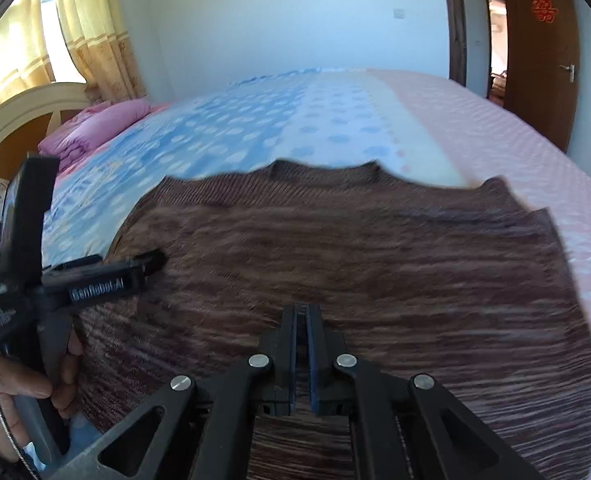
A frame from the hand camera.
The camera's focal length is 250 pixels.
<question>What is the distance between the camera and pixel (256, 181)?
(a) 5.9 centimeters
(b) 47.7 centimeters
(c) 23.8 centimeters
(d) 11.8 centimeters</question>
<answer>c</answer>
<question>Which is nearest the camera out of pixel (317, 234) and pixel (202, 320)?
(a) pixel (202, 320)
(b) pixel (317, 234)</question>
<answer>a</answer>
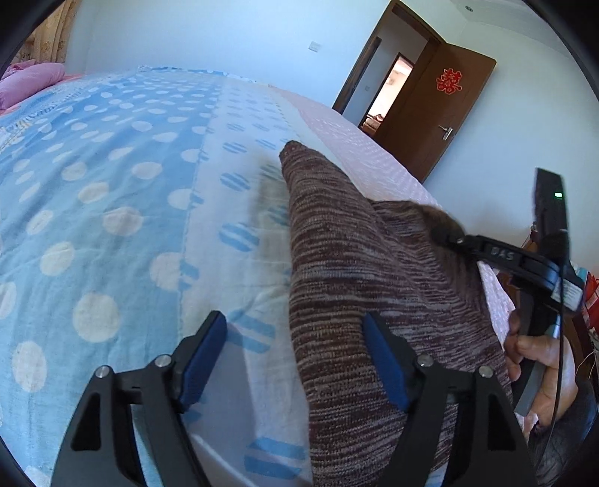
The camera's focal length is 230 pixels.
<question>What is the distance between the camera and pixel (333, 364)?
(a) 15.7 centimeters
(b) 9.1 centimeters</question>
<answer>b</answer>
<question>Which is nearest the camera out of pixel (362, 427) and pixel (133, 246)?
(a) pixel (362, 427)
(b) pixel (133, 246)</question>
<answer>a</answer>
